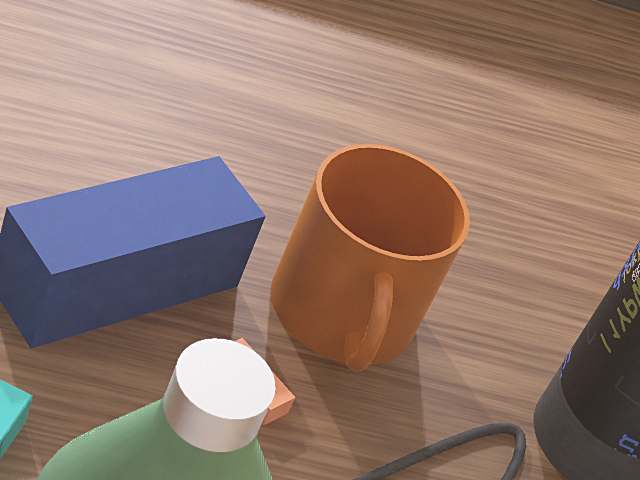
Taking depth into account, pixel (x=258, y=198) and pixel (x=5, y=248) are 19.6 cm apart.
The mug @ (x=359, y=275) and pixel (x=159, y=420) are 40.6 cm apart.
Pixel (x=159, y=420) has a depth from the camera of 47.3 cm.
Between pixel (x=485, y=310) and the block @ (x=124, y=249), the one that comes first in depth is the block @ (x=124, y=249).
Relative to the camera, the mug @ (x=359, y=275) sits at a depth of 87.2 cm.
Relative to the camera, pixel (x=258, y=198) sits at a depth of 99.5 cm.
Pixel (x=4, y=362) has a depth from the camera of 84.4 cm.
